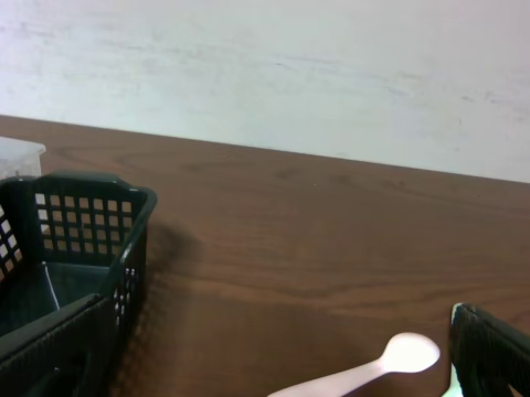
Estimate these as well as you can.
How far forward, along the gripper's axis, is the black basket at (38, 247) from the tips of the jaws?
198 mm.
What's the range from the camera to the spoon at (411, 353)?
294 mm.
Homework: in the wrist camera image, how far above or below the gripper axis is the spoon at (411, 353)?
Down by 168 mm.
In this wrist-cam shot, is the black basket at (38, 247) on the left or the right side of the fingers?
Left.
Operator check: the spoon at (411, 353) left or right of TCP?
Right.
